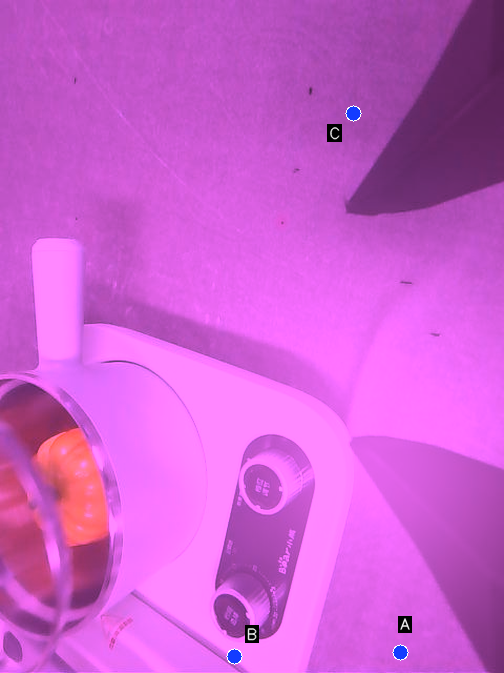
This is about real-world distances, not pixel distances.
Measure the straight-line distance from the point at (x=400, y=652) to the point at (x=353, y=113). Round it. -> 14 inches
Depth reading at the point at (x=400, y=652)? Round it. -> I'd estimate 12 inches.
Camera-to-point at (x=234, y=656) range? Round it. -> The depth is 12 inches.
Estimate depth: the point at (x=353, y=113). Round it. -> I'd say 13 inches.
